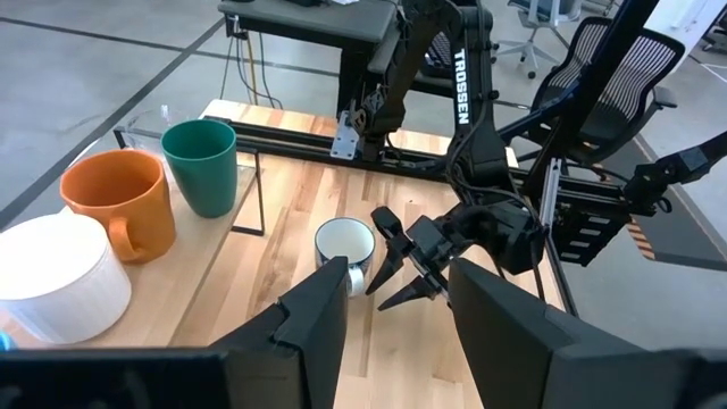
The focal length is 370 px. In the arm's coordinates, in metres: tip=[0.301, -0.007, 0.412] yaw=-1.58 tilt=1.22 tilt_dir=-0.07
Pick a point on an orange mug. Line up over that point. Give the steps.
Orange mug: at (115, 186)
Going straight down, the gripper lands: below the picture
Offset right in the picture: about -0.255 m
Offset up in the picture: about 0.244 m
Picture right, in the arm's axes = (cos(yaw), sin(yaw)) = (cos(-1.58), sin(-1.58)) = (-0.009, -1.000)
Picture up, in the arm's axes = (-sin(yaw), cos(yaw)) = (1.000, -0.009)
Move = offset right * picture right + offset up * picture up = -0.255 * (-0.009, -1.000) + 0.244 * (1.000, -0.009) = (0.246, 0.253) m
New position = tip + move = (0.301, -0.007) + (0.246, 0.253) = (0.547, 0.246) m
Length of the move = sqrt(0.246^2 + 0.253^2) = 0.353 m
Lined up before the move (within 0.02 m)? 0.353 >= 0.02, so no
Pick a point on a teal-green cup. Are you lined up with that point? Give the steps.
Teal-green cup: at (198, 141)
Going straight down, the gripper lands: below the picture
Offset right in the picture: about -0.193 m
Offset up in the picture: about 0.324 m
Picture right, in the arm's axes = (cos(yaw), sin(yaw)) = (cos(-1.58), sin(-1.58)) = (-0.009, -1.000)
Picture up, in the arm's axes = (-sin(yaw), cos(yaw)) = (1.000, -0.009)
Move = offset right * picture right + offset up * picture up = -0.193 * (-0.009, -1.000) + 0.324 * (1.000, -0.009) = (0.326, 0.190) m
New position = tip + move = (0.301, -0.007) + (0.326, 0.190) = (0.627, 0.183) m
Length of the move = sqrt(0.326^2 + 0.190^2) = 0.377 m
Lined up (within 0.02 m)? 0.377 >= 0.02, so no
